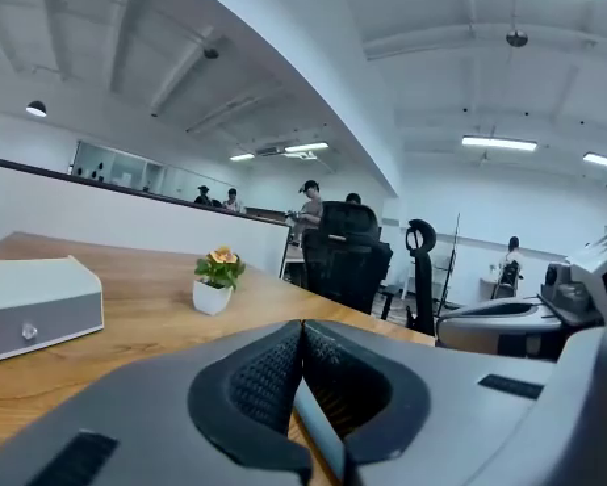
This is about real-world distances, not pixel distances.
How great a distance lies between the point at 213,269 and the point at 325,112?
199.9 cm

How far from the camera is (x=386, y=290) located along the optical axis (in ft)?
3.96

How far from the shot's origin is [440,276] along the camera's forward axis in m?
3.45

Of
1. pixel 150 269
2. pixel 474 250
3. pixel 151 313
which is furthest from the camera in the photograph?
pixel 474 250

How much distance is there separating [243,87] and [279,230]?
355.2cm

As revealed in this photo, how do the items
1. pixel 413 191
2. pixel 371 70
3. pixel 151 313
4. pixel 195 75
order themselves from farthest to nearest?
pixel 413 191 → pixel 195 75 → pixel 371 70 → pixel 151 313

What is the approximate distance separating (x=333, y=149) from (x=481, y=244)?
158.12 inches

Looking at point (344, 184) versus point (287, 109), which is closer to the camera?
point (287, 109)

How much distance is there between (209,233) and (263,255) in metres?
0.42

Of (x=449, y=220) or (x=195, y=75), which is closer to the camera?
(x=195, y=75)

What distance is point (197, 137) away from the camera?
4779 millimetres

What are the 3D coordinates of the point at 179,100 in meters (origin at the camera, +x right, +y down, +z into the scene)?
(-2.968, -3.353, 3.559)

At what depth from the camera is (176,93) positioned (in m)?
3.29

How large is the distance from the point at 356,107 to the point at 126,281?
103.55 inches

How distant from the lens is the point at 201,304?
40.3cm

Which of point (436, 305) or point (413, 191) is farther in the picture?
point (413, 191)

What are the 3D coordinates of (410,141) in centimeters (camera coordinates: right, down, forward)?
(235.9, -218.7, 371.4)

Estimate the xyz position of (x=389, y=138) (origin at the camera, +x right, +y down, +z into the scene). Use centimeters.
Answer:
(153.4, -182.2, 307.2)

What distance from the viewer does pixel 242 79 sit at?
9.444 feet

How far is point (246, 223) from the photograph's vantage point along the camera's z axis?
1134 millimetres

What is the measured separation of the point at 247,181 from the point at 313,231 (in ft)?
16.36

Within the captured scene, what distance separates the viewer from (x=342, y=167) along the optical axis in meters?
4.92

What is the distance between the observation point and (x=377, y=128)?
2608mm
